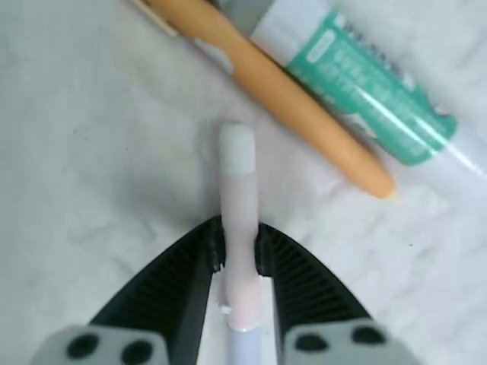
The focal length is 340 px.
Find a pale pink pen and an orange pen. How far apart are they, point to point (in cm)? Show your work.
Pale pink pen: pixel (237, 175), depth ≈ 11.2 cm
Orange pen: pixel (282, 92), depth ≈ 10.0 cm
Difference across the image ≈ 2.8 cm
Depth difference = 11.2 - 10.0 = 1.2 cm
Distance = √(difference across the image² + depth difference²) = √(2.8² + 1.2²) = 3.0 cm
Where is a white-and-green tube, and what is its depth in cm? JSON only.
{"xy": [357, 69], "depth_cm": 9.4}
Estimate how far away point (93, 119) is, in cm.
10.9
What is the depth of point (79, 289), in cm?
12.4
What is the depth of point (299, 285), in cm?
9.8
